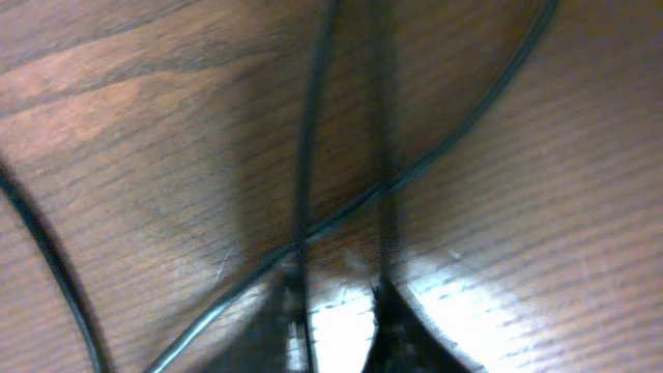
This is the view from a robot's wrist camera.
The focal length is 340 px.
**Question:** How far apart are the spot at pixel (228,18) and the spot at pixel (561,184) in real space, point to point (cm)? Digits only.
**Answer:** 11.8

**Question:** So is the spot at pixel (170,46) further from the camera than 5 centimeters, would you say?
**Answer:** yes

**Question:** How far does the camera sit from the spot at pixel (630,123) (cm)? Digits only.
**Answer:** 10.0

**Question:** What is the depth value of the spot at pixel (561,184) (cm)? Digits only.
**Answer:** 10.4

**Question:** Distance of the spot at pixel (313,117) from the lens (cm)? Digits only.
**Answer:** 10.8

